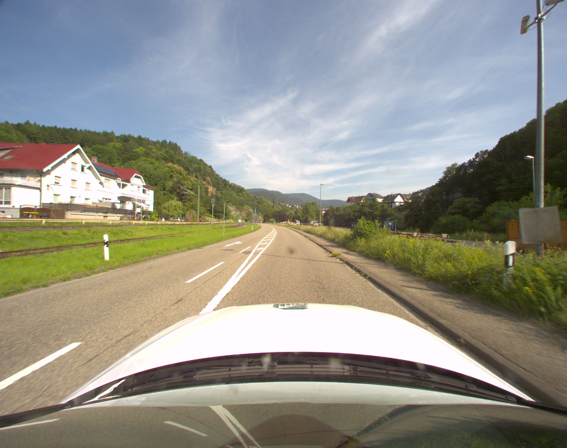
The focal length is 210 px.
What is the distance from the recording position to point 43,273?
20.1ft

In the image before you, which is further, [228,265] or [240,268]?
[228,265]

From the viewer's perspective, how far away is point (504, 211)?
3076 centimetres

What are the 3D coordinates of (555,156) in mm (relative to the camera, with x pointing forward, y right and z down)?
(63696, 80424, -19670)

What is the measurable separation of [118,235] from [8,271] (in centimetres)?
1431

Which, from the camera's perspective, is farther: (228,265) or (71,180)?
(71,180)

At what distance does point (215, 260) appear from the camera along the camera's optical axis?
9035 millimetres

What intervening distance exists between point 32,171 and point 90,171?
759 cm

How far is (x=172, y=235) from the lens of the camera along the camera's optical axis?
20.6 m

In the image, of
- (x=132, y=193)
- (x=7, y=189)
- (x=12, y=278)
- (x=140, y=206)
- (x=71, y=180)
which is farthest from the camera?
(x=140, y=206)

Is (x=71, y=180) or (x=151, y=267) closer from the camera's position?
(x=151, y=267)

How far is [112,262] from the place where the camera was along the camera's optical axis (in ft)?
26.4

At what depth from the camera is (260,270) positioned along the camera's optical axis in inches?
280

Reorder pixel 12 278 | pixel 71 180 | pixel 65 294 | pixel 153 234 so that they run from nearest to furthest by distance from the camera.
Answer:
pixel 65 294 < pixel 12 278 < pixel 153 234 < pixel 71 180

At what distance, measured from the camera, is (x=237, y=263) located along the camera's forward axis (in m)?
8.28

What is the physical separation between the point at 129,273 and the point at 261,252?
5.94m

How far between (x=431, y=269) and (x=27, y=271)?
11.8 meters

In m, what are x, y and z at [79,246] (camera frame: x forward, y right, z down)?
(12.57, -12.32, 1.41)

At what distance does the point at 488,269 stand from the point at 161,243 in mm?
16908

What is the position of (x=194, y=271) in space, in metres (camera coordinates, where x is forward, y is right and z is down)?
(7.10, -3.11, 1.60)

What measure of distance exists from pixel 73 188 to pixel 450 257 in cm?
4766

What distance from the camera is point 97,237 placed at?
16666 millimetres

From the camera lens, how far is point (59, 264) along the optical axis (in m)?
7.62
